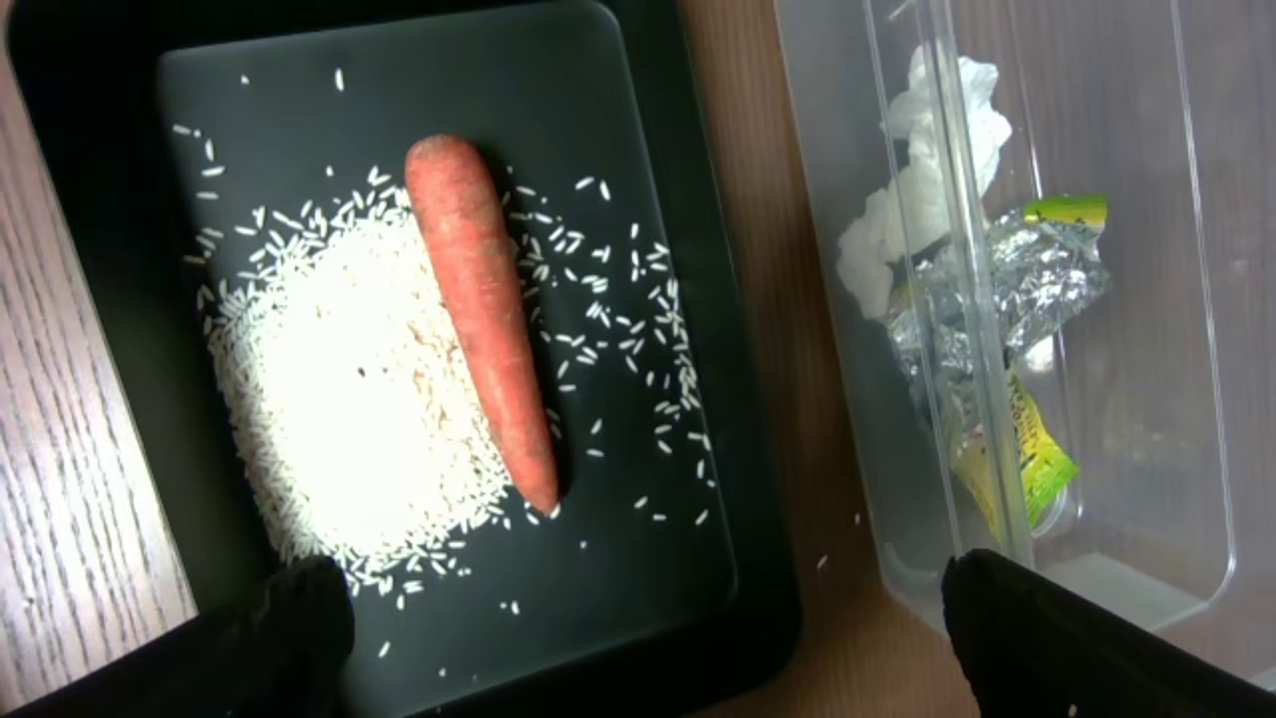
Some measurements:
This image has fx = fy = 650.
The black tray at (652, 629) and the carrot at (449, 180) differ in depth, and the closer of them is the carrot.
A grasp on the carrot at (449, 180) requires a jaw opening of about 23 mm.
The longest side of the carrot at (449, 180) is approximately 137 mm.
